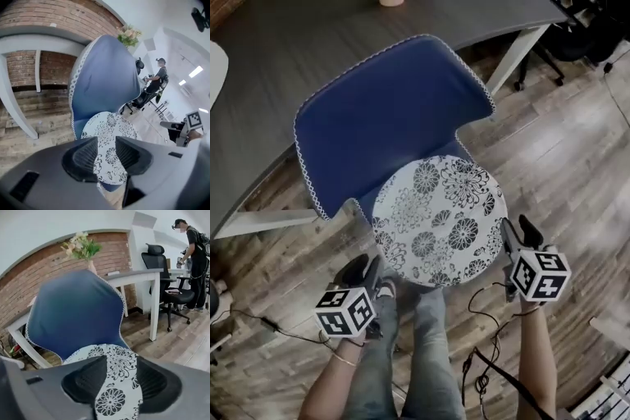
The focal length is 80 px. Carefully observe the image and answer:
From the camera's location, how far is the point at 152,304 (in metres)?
0.589

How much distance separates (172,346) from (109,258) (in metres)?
1.461

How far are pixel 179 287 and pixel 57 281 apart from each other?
59.53 inches

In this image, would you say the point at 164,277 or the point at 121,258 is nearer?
the point at 164,277

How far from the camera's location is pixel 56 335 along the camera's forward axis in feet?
1.169

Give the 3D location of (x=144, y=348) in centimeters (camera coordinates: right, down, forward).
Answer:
(43.8, 37.7, 75.1)

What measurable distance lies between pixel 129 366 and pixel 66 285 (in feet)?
1.398

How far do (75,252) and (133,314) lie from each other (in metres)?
1.310

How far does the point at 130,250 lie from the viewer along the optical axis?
39.71 inches

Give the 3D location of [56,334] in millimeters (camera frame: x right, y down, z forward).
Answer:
(-242, 90, 355)

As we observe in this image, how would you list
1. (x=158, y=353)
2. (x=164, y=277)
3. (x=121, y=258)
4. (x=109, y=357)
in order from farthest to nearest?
(x=121, y=258) → (x=164, y=277) → (x=158, y=353) → (x=109, y=357)

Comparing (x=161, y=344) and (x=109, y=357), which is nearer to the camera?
(x=109, y=357)

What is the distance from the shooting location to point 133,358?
0.261 metres

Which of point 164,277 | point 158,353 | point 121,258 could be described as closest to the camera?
point 158,353

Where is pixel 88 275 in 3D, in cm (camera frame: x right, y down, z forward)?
(-8.1, -18.0, 34.4)

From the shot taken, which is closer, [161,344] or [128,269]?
[161,344]

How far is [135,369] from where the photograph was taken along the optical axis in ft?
0.752

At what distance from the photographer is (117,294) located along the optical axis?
318mm

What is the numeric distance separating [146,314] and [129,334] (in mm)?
563

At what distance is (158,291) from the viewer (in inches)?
20.27

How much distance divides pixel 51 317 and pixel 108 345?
11.70 inches

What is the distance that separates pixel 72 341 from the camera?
37.6 centimetres

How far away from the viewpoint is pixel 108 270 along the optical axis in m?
1.121
